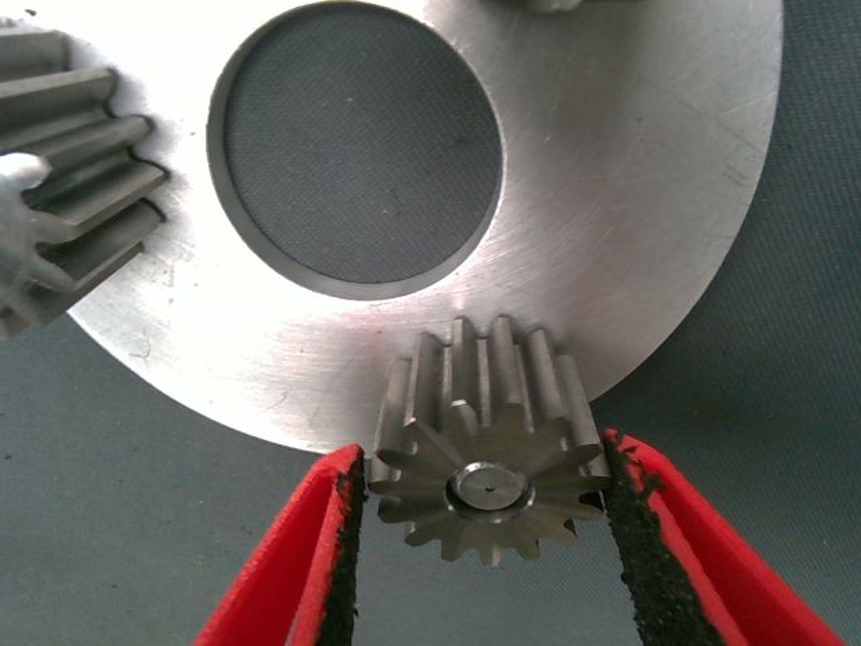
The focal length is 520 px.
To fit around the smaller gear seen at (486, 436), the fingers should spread thirty-nine millimetres.
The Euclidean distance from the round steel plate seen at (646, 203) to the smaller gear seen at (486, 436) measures forty-nine millimetres.
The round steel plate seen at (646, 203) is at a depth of ninety-one millimetres.
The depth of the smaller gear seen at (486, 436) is eighty-three millimetres.
